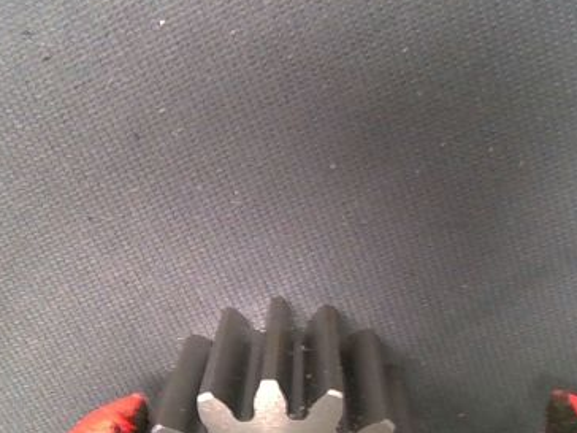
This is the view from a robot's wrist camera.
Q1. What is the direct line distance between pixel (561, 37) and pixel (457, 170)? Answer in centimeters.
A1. 2.3 centimetres

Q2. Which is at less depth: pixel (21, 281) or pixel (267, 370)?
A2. pixel (267, 370)

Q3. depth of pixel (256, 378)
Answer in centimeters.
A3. 8.5 centimetres

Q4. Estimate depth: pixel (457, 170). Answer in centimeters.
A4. 9.2 centimetres

